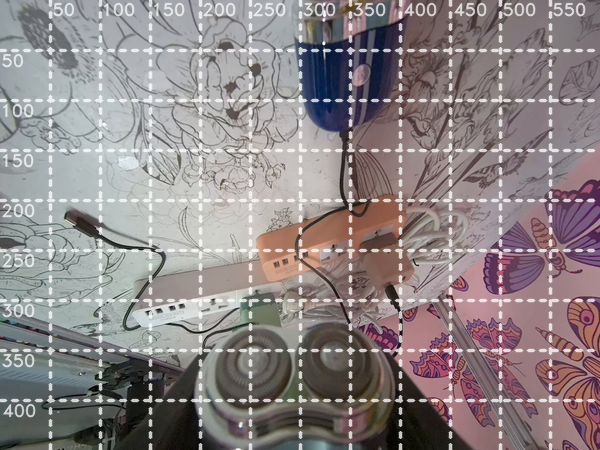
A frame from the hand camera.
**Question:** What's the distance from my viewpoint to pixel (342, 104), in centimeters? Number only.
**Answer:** 14.1

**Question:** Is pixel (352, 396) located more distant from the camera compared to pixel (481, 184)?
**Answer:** no

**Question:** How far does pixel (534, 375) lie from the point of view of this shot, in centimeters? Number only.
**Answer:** 57.8

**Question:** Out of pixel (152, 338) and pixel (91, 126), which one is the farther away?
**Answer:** pixel (152, 338)

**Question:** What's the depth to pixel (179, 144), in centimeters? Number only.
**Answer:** 16.4

